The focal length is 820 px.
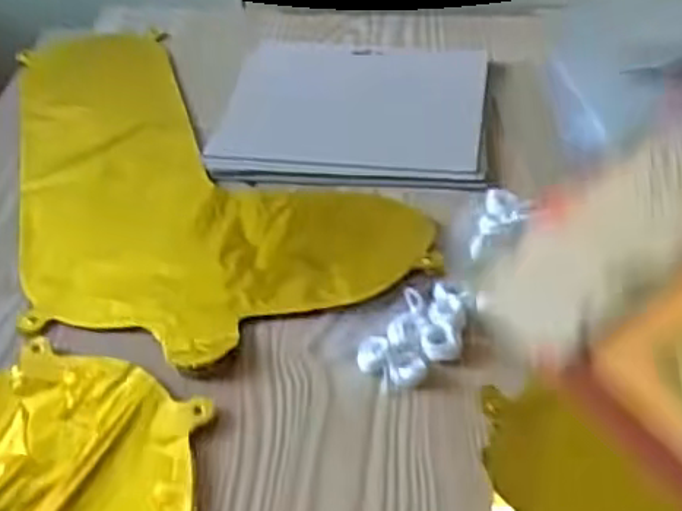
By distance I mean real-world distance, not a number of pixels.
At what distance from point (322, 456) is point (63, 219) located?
271 millimetres

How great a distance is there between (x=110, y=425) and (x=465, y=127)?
1.090ft

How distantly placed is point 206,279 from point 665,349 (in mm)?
317

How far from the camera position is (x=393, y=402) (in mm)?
423

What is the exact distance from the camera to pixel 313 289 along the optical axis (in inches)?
19.28

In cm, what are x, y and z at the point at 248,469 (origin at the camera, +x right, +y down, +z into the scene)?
(-4.5, 10.4, 39.9)

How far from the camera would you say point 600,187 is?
28.1cm

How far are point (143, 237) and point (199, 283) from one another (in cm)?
6.5

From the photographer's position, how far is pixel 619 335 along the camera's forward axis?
0.819 ft

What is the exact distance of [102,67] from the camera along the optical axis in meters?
0.721

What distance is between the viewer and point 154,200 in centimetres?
57.4

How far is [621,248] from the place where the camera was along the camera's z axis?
0.265 meters

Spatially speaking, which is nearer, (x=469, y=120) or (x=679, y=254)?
(x=679, y=254)

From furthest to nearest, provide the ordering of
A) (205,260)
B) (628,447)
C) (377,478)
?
1. (205,260)
2. (377,478)
3. (628,447)

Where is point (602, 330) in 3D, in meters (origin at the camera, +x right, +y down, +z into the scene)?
(0.081, 0.023, 0.252)

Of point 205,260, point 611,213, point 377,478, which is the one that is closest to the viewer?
point 611,213

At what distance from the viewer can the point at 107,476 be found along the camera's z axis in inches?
15.66

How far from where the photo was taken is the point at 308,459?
402mm

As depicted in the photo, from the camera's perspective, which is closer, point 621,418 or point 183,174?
point 621,418

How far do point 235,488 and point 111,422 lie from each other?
0.077 m

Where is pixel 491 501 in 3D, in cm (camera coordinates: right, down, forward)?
(6.7, 11.0, 36.6)

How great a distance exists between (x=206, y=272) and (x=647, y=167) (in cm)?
30.0

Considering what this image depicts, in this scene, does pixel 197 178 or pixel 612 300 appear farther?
pixel 197 178
